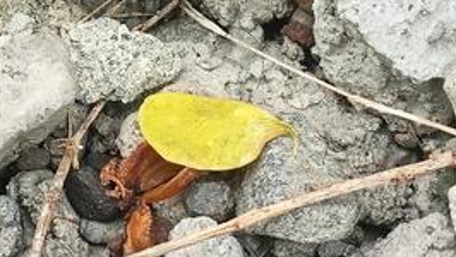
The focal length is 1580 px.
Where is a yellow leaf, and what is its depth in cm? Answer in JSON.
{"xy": [208, 131], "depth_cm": 31.1}
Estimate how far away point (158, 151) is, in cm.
30.9
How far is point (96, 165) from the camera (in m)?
0.32
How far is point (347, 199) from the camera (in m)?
0.31
